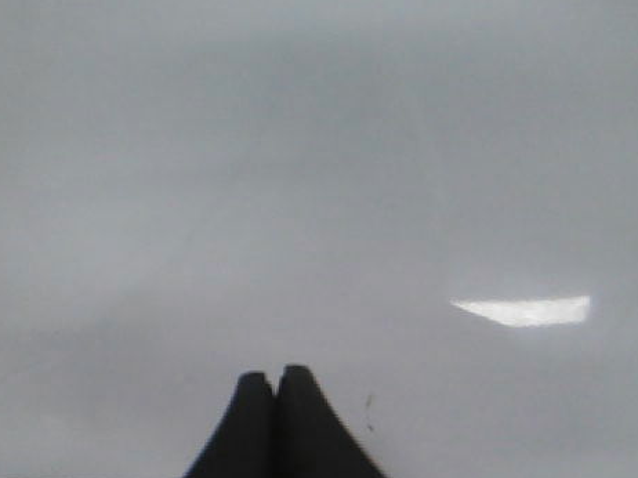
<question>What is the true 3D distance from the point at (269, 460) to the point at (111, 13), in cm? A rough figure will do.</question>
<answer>14 cm</answer>
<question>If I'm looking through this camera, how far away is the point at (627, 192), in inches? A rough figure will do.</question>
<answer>7 in</answer>
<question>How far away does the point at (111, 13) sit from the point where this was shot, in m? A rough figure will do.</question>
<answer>0.18 m</answer>
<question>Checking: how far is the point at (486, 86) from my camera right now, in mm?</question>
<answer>175 mm</answer>
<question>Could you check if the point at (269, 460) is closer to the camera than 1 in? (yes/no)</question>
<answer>no</answer>
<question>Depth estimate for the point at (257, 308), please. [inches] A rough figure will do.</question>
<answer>7 in</answer>
